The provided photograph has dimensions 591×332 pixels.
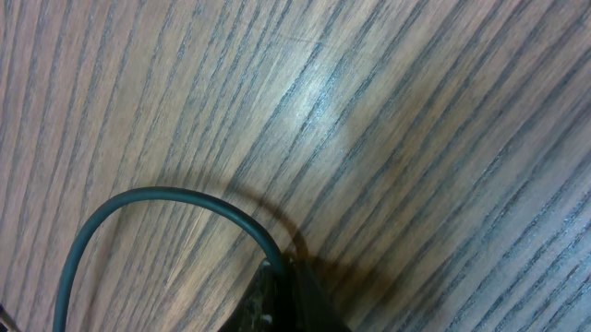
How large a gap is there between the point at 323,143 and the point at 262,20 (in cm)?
4.1

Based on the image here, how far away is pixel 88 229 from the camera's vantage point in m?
0.12

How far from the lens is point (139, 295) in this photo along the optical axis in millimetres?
118

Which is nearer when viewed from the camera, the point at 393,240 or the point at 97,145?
the point at 393,240

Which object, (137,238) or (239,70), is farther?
(137,238)

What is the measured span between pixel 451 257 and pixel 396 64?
0.06 meters

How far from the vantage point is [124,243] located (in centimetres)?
11.7

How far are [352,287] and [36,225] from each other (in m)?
0.14

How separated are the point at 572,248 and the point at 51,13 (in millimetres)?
184

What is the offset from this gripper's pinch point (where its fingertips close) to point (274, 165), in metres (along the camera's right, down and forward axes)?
(-0.006, -0.035, 0.000)

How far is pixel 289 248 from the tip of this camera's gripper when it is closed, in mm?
8

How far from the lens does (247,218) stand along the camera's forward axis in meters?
0.10

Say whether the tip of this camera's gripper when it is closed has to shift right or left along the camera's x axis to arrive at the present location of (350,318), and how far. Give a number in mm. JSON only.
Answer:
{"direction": "right", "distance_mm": 19}

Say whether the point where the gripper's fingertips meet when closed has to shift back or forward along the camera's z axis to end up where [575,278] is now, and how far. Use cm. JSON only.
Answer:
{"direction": "back", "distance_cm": 1.8}

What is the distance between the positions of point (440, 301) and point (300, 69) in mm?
79

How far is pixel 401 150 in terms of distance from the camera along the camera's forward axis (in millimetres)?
84

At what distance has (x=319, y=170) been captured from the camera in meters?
0.09

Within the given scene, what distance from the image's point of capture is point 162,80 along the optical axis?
102 mm

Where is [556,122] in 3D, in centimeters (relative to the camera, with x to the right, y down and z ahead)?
(6.5, -1.0, 7.3)

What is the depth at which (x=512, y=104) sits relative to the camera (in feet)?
0.25

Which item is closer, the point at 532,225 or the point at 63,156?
the point at 532,225

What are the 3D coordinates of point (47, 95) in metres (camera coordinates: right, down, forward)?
(-0.097, -0.028, 0.118)

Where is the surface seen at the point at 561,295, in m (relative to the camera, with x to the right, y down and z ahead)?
(0.071, 0.034, 0.078)

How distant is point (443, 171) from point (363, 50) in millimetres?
40

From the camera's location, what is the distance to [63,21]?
0.11 meters
